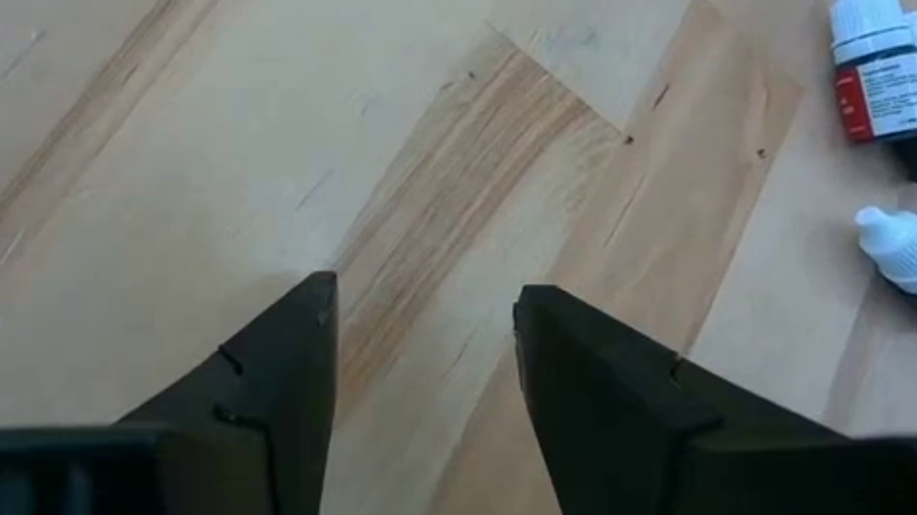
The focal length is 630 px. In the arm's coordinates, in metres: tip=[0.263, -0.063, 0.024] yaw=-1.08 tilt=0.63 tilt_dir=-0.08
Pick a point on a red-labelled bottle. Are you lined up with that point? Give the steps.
Red-labelled bottle: pixel (885, 101)
Going straight down, the gripper lands at: (389, 303)
Gap right in the image ≈ 0.131 m
Gap up in the image ≈ 0.050 m
Image right, in the arm's axes = (cos(yaw), sin(yaw)) = (cos(-1.08), sin(-1.08)) = (0.471, -0.882)
Image up, in the arm's axes = (-sin(yaw), cos(yaw)) = (0.882, 0.471)
Move = gap right × image right + gap up × image up = 0.131 × (0.471, -0.882) + 0.050 × (0.882, 0.471) = (0.106, -0.092) m
Target = tip + move = (0.263, -0.063) + (0.106, -0.092) = (0.369, -0.155) m
Length of the move = √(0.106² + (-0.092)²) = 0.140 m
Lined up (within 0.02 m)? 0.140 ≥ 0.02, so no
